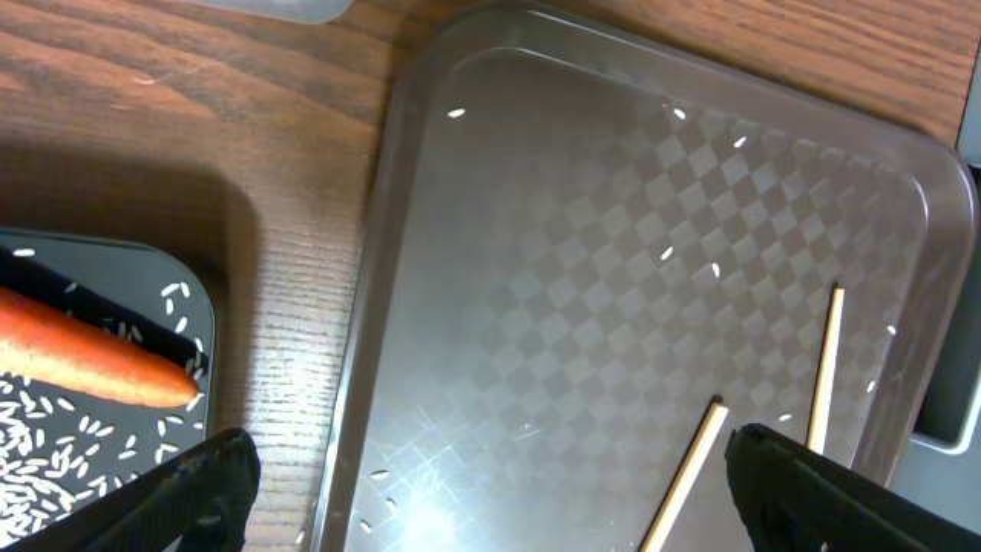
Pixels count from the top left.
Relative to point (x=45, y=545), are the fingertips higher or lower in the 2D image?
Higher
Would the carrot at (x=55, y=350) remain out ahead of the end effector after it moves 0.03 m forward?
Yes
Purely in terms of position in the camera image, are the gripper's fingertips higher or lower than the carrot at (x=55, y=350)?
Lower
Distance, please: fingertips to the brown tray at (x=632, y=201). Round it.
Roughly 0.16 m
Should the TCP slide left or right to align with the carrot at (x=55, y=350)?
Left
